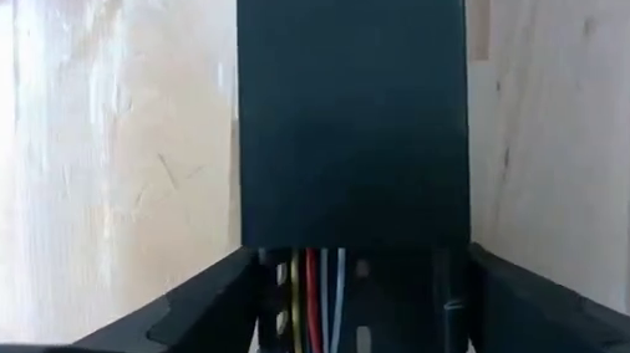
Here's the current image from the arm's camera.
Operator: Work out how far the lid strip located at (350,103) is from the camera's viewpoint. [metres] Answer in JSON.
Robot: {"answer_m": 0.090}
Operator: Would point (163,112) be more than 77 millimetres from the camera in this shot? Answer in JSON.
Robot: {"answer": true}
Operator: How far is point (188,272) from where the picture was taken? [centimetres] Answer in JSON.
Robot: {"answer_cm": 15.1}
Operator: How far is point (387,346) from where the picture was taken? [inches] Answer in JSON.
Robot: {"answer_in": 3.9}
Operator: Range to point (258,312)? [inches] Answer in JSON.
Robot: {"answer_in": 3.8}
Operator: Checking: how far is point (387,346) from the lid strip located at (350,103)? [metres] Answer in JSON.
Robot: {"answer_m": 0.061}
